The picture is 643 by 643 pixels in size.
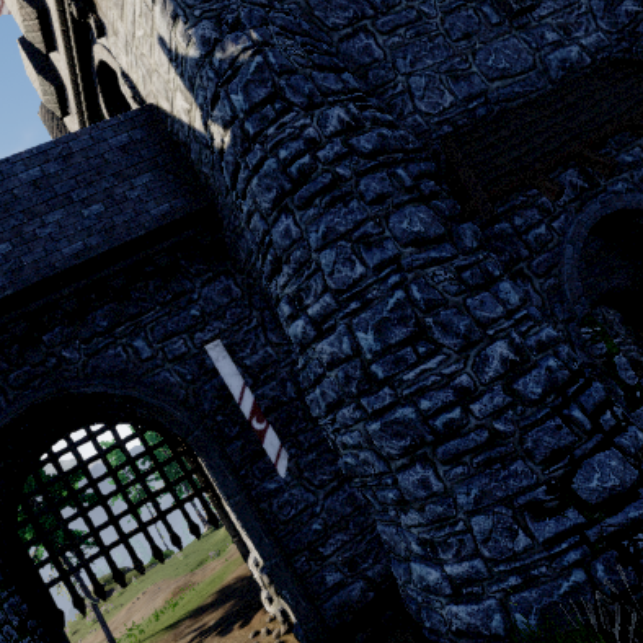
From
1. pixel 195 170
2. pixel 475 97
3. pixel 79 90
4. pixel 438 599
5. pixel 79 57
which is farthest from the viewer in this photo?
pixel 79 90

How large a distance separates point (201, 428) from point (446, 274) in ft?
17.3

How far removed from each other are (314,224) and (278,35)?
3.12m

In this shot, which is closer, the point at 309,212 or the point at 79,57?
the point at 309,212

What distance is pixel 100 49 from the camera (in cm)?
1201

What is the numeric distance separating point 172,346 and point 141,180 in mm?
3425

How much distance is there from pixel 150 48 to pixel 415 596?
34.9 ft

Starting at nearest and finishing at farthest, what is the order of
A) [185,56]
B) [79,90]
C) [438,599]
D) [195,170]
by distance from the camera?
[438,599], [185,56], [195,170], [79,90]

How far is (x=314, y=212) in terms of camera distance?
783 centimetres

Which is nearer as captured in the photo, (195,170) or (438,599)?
(438,599)

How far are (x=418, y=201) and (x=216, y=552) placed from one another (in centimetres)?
2694

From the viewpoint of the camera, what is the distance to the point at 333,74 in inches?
336

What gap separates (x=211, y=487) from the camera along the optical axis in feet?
40.5

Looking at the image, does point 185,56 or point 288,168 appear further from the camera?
point 185,56

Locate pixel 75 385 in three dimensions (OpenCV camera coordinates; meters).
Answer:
(-4.58, 1.20, 9.17)

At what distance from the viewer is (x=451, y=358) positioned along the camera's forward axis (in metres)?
7.07

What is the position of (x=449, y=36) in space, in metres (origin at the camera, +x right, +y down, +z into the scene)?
(2.20, -5.01, 10.14)

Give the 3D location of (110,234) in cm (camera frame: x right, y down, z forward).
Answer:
(-415, -168, 995)

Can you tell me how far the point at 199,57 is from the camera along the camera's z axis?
862 cm

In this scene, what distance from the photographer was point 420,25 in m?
10.0

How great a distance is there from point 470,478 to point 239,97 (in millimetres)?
6458

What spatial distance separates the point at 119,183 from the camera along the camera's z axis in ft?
33.8

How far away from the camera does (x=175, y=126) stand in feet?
34.8
